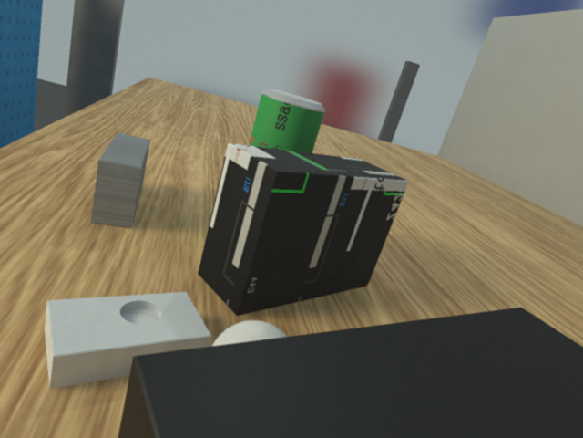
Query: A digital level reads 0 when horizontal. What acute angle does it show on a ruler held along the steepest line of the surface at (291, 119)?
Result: ~90°.
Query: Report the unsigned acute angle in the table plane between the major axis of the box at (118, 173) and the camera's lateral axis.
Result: ~76°.
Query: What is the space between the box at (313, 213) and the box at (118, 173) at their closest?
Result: ~78 mm.
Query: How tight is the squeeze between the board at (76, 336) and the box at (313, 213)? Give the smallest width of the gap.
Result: ~33 mm.
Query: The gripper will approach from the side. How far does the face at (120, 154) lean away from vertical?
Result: ~90°.
